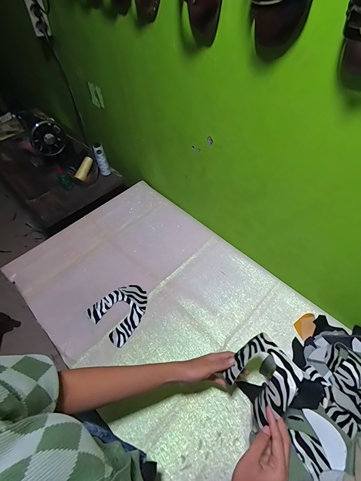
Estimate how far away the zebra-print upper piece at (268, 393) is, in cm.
43.6
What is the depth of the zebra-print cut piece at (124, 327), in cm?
71.3
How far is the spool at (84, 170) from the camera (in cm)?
102.5
